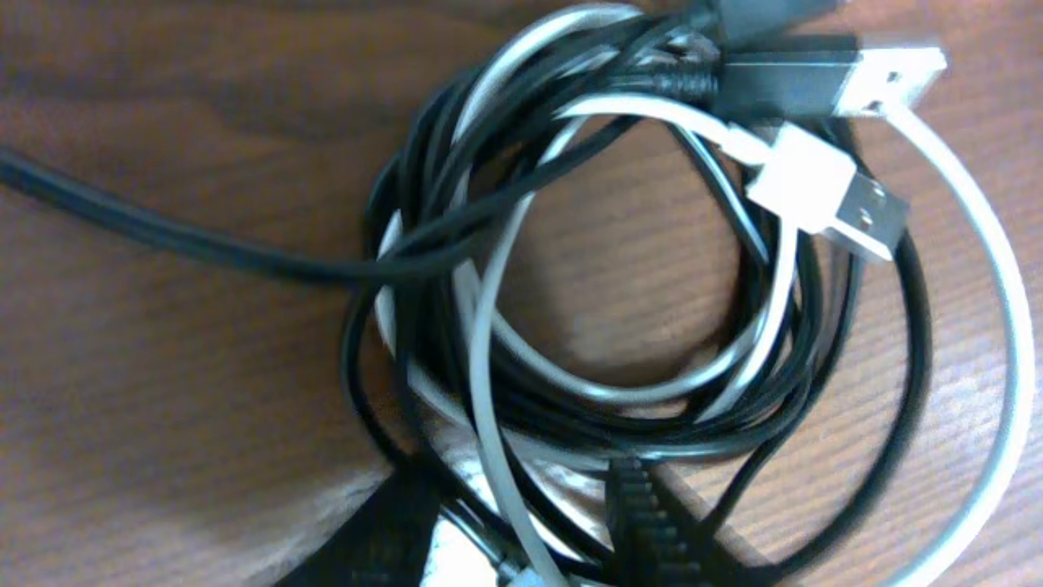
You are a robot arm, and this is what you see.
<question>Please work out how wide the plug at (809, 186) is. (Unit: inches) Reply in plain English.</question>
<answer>From the image, the width of the plug at (809, 186) is estimated at 0.5 inches.</answer>
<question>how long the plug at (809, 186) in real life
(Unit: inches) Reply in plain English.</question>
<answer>In the real world, the longest dimension of the plug at (809, 186) is about 1.1 inches.</answer>
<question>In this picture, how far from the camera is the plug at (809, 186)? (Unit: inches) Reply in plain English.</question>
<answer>The estimated depth of the plug at (809, 186) from the camera is 3.6 inches.</answer>
